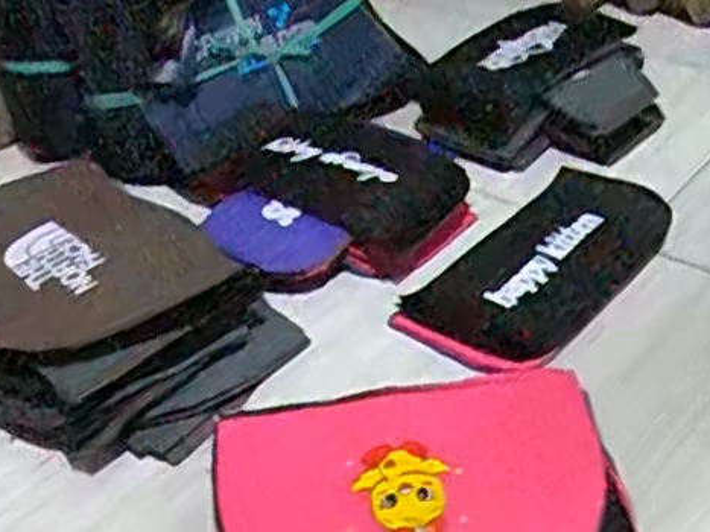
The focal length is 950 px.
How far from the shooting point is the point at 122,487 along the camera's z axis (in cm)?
79.7

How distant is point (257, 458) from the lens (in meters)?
0.74

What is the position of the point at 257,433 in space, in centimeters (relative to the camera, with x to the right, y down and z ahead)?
(-7.8, 13.4, 76.0)

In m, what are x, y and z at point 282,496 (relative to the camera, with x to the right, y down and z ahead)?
(-0.055, 0.172, 0.711)

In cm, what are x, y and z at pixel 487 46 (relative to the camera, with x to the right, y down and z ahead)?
(17.2, -28.5, 122.7)

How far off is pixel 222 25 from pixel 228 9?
0.079ft

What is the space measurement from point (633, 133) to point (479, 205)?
28.8cm

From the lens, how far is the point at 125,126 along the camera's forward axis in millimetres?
1197

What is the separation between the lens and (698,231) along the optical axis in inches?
39.11

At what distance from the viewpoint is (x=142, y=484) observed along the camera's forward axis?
0.80 m

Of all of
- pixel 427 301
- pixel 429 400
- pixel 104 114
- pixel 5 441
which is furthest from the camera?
pixel 104 114

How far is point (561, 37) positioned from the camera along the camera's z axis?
1235 millimetres

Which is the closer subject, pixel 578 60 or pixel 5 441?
pixel 5 441

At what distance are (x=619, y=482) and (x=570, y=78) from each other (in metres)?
0.67

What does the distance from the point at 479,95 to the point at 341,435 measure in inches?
23.62

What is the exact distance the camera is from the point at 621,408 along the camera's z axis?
0.79 metres

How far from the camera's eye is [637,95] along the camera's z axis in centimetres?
120.5

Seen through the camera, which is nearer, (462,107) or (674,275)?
(674,275)

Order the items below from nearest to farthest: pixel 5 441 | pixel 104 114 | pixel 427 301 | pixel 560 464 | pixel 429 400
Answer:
pixel 560 464
pixel 429 400
pixel 5 441
pixel 427 301
pixel 104 114

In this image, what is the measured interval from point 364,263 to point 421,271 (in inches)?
2.38

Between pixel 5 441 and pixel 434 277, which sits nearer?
pixel 5 441

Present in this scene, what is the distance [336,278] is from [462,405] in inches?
9.98

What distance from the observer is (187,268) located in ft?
3.37
